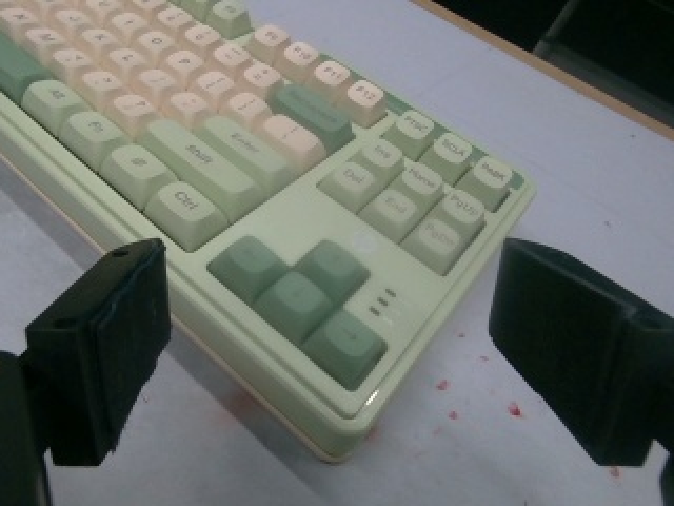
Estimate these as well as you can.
| deeper of the spot at pixel (x=637, y=20) and the spot at pixel (x=222, y=157) | the spot at pixel (x=637, y=20) |
| depth to the keyboard at (x=251, y=159) | 16.5 centimeters |
| nearer to lens (the spot at pixel (x=93, y=393) / the spot at pixel (x=112, y=165)) | the spot at pixel (x=93, y=393) |
| direct distance the spot at pixel (x=112, y=165)–the keyboard at (x=251, y=159) | 4.8 centimeters |
| depth of the spot at pixel (x=401, y=313) | 14.8 centimeters |
| foreground pick, the spot at pixel (x=140, y=372) vs the spot at pixel (x=55, y=230) | the spot at pixel (x=140, y=372) |
| d(the spot at pixel (x=637, y=20), the spot at pixel (x=93, y=393)) | 168.0 centimeters |
